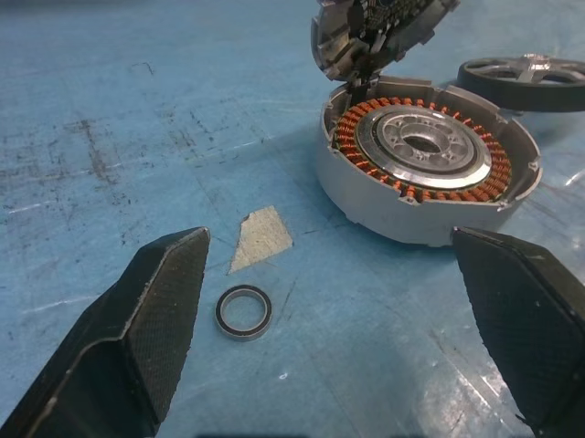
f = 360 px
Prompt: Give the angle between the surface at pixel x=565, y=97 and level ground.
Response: 70 degrees

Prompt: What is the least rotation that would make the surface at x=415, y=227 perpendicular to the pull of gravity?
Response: 87 degrees

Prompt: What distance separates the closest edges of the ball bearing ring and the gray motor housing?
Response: 0.04 m

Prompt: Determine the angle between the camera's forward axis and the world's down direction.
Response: 42 degrees

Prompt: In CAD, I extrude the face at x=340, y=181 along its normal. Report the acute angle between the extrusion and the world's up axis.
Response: 88 degrees

